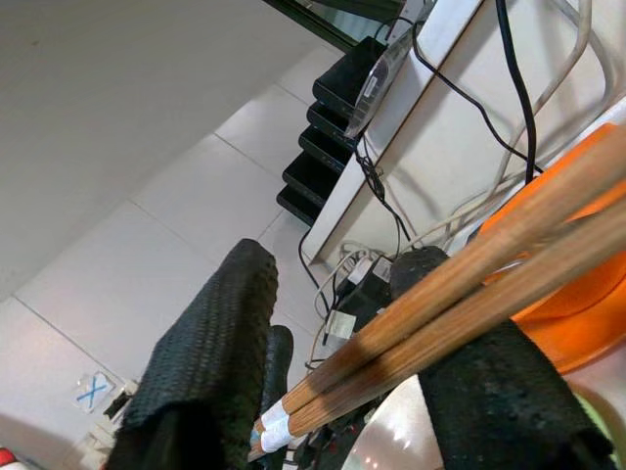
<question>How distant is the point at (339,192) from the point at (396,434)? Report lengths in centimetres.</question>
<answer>40.3 cm</answer>
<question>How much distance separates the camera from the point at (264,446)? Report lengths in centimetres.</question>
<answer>13.1 cm</answer>
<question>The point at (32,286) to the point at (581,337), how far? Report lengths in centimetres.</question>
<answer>86.7 cm</answer>
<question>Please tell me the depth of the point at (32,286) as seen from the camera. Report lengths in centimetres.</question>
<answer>74.7 cm</answer>
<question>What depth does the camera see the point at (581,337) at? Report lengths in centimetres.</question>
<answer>26.5 cm</answer>
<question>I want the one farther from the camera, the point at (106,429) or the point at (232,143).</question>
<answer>The point at (232,143)</answer>
